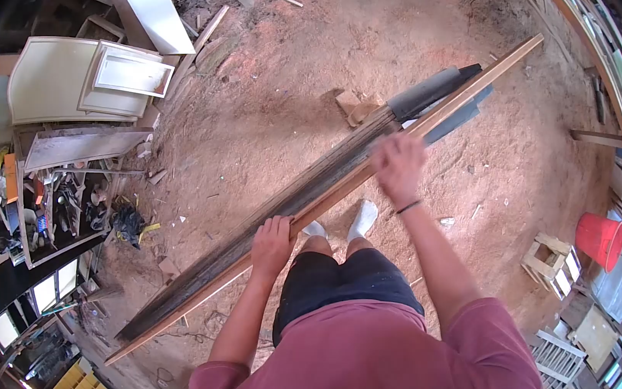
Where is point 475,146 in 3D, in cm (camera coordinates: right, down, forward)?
(103.4, -31.5, 120.4)

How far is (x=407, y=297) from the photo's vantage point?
551mm

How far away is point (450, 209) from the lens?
4.195ft

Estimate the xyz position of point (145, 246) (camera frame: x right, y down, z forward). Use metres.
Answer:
(-1.314, 0.395, 1.500)

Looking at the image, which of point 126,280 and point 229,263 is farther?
point 126,280

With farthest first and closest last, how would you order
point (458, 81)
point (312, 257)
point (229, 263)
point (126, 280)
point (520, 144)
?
point (126, 280) > point (520, 144) > point (312, 257) > point (229, 263) > point (458, 81)

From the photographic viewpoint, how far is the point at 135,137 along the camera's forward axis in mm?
1107

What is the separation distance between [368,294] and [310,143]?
3.043 ft

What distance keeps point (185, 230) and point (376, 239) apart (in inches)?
49.59

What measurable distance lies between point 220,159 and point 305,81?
0.68 m

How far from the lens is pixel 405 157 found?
1.481 feet

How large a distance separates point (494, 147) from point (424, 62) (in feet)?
2.31

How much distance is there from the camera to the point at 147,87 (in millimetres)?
1130

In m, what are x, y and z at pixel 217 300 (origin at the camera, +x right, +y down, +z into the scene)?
(-0.695, 0.772, 1.511)

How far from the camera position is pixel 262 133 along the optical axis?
129.6cm

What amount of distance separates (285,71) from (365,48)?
478 mm

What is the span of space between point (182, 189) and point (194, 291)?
917mm

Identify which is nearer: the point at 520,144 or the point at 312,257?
the point at 312,257

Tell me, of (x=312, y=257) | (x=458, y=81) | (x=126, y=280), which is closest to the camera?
(x=458, y=81)

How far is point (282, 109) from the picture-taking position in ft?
4.17

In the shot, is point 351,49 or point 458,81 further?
point 351,49

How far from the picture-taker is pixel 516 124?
111.2cm

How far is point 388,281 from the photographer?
58.2 centimetres
